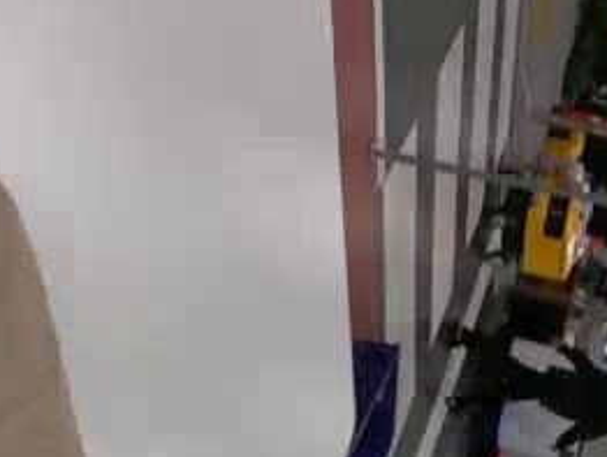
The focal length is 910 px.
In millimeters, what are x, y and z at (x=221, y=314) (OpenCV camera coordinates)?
(-56, 57, 638)

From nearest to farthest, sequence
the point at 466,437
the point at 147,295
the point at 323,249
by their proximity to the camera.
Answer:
the point at 147,295
the point at 323,249
the point at 466,437

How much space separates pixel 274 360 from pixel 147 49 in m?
0.359

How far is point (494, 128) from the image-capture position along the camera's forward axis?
677.3 centimetres

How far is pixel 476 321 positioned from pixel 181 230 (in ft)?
25.314

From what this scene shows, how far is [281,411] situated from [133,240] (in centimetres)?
34.1

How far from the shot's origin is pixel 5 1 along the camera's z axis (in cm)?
35.6

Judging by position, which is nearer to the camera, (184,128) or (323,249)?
(184,128)

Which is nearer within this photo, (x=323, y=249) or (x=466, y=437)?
(x=323, y=249)

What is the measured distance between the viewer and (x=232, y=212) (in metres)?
0.614

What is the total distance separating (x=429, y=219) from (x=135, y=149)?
5042 millimetres

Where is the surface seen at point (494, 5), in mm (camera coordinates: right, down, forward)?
(1263, -1468, 5881)

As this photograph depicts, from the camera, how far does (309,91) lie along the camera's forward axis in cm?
69.3

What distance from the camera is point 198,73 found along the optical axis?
1.711 feet

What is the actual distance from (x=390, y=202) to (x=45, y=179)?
13.411 ft

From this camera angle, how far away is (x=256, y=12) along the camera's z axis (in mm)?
573

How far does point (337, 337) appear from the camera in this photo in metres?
0.913

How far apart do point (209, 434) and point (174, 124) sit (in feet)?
0.842

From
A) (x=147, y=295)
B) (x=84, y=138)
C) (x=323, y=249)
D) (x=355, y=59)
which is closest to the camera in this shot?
(x=84, y=138)

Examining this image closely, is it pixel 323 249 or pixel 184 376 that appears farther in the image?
pixel 323 249

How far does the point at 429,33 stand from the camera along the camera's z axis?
4501mm

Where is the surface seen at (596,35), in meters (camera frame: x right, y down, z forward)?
(3.480, -2.280, 10.609)

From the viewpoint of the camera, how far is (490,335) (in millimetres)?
8940
